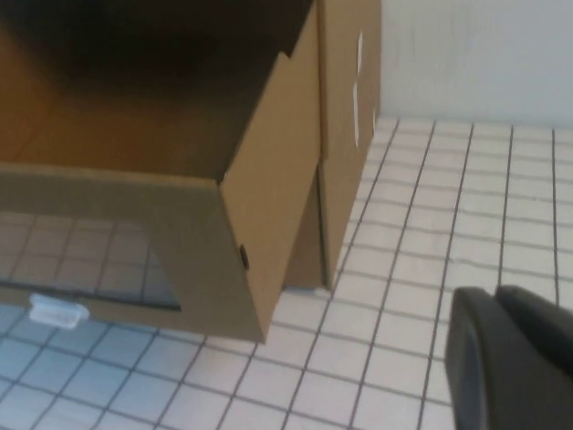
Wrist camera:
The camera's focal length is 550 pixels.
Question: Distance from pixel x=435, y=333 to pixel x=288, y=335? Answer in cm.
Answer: 12.7cm or so.

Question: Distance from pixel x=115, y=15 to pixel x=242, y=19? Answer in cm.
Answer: 13.8cm or so.

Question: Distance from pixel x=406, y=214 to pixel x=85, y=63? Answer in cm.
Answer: 37.3cm or so.

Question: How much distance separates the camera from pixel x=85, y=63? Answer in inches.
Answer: Its depth is about 22.1in.

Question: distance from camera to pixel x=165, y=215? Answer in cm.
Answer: Roughly 25.6cm from the viewpoint.

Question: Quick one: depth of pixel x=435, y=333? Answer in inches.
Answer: Looks like 18.8in.

